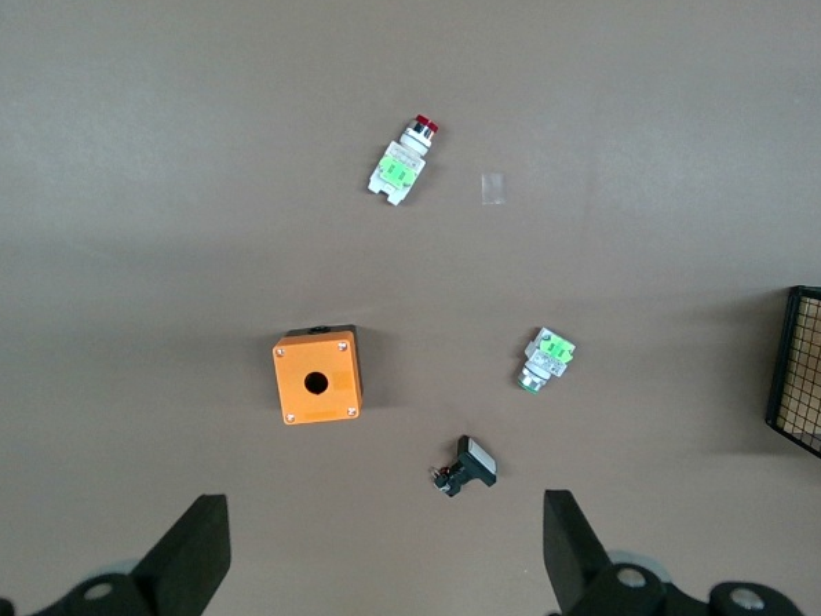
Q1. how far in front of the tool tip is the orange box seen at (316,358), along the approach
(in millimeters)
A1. 324 mm

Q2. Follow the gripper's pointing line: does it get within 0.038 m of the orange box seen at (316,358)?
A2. no

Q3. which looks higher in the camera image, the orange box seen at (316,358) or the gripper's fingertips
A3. the orange box seen at (316,358)

